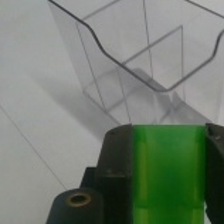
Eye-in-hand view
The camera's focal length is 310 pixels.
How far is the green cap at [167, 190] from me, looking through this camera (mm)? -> 91 millimetres
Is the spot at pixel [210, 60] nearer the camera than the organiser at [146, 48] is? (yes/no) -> Yes
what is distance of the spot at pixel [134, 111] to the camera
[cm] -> 22.4 centimetres
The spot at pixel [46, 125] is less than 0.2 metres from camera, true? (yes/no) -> No
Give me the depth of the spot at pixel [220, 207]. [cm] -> 8.1 centimetres
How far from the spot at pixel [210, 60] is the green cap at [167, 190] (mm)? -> 111 millimetres
